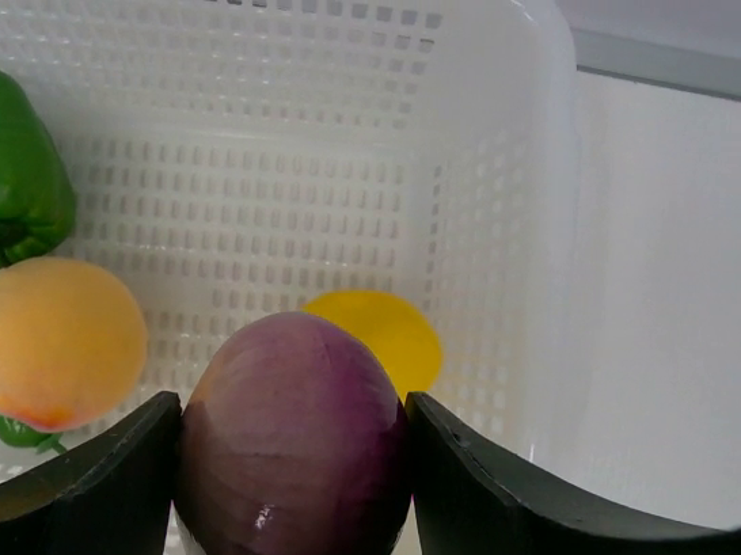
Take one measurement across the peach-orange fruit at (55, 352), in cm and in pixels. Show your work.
True size ≈ 7.6 cm
Edges: (17, 264), (87, 423)
Apparent size = √((87 - 17)² + (423 - 264)²) = 174 px
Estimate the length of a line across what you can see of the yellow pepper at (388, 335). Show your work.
True size ≈ 6.0 cm
Edges: (340, 291), (436, 379)
Apparent size = √((436 - 340)² + (379 - 291)²) = 130 px
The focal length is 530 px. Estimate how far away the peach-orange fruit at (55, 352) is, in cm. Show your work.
Depth = focal length × true size / apparent size = 530 × 7.6 / 174 = 23.1 cm
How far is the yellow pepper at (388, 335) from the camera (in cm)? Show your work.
Depth = focal length × true size / apparent size = 530 × 6.0 / 130 = 24.5 cm
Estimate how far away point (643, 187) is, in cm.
30.9
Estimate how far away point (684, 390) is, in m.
0.308
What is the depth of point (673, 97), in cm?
31.1
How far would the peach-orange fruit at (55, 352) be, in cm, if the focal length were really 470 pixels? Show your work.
Depth = focal length × true size / apparent size = 470 × 7.6 / 174 = 20.5 cm
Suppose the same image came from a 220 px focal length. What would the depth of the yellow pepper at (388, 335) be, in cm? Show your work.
Depth = focal length × true size / apparent size = 220 × 6.0 / 130 = 10.2 cm
